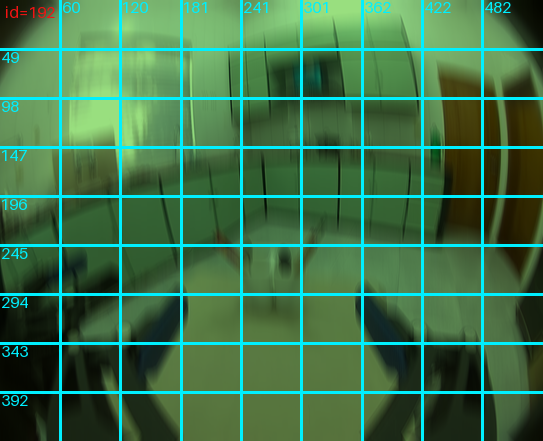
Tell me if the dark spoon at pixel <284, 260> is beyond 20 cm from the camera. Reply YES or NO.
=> YES.
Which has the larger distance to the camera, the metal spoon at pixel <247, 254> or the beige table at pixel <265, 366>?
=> The metal spoon.
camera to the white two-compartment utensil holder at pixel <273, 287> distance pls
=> 47.4 cm.
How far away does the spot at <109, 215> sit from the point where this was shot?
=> 106.9 cm.
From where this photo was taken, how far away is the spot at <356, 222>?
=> 208.3 cm.
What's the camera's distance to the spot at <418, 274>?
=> 126.6 cm.
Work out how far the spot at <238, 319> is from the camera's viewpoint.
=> 45.2 cm.
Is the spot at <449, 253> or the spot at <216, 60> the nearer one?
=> The spot at <449, 253>.
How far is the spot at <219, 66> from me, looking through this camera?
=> 209.6 cm.
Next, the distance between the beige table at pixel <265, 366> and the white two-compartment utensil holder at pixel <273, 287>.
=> 19.1 cm.
